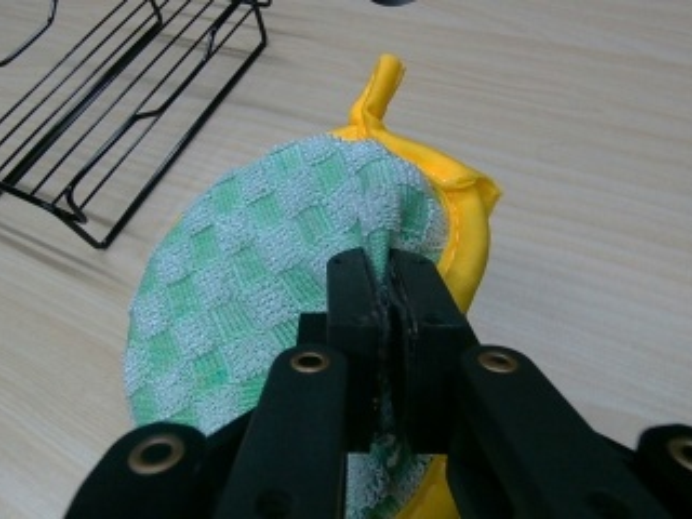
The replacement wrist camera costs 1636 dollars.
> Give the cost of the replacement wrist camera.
1636 dollars
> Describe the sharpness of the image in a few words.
Slightly soft and grainy
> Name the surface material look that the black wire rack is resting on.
A pale wood-grain surface
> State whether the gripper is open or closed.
The gripper is closed, with fabric pinched between its jaws.
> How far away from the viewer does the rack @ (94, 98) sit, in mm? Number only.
349
